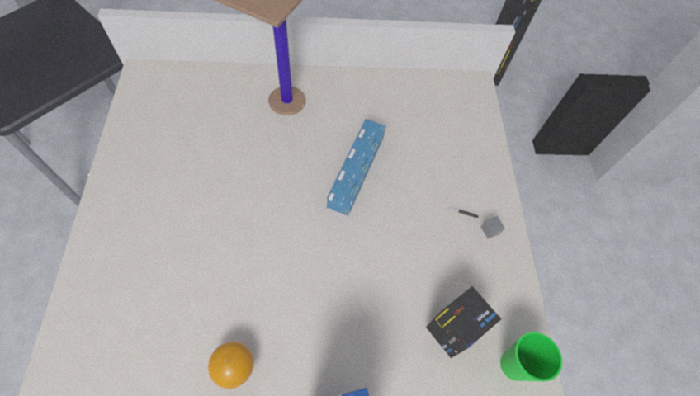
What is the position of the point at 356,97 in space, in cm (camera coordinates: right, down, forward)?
(1.3, -21.3, 92.9)

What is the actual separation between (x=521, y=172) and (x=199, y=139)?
52.50 inches

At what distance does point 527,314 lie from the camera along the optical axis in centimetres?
72.6

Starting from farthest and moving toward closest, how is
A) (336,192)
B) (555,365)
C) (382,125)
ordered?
(382,125) > (336,192) > (555,365)

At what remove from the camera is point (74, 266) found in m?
0.720

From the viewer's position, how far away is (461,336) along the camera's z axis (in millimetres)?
607

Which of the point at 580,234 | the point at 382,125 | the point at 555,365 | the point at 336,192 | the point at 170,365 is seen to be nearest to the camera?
the point at 555,365

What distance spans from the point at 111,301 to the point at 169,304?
0.092m

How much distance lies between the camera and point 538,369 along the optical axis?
653 mm

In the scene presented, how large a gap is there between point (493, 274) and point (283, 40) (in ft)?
1.783

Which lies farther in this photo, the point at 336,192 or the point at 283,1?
the point at 336,192

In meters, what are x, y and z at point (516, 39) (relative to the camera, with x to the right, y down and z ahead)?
(0.661, -0.632, 1.741)

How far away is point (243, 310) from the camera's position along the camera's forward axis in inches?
27.66

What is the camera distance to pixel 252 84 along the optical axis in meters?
0.930

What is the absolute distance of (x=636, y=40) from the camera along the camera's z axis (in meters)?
2.177

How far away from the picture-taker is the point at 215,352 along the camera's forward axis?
2.039ft

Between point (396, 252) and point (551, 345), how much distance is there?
276mm

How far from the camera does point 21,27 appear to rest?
1.351 metres

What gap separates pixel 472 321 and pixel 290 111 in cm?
53.2

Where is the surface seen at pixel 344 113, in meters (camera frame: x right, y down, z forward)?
(-0.011, -0.175, 0.907)

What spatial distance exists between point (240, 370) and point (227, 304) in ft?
0.410

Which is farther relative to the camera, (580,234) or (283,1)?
(580,234)
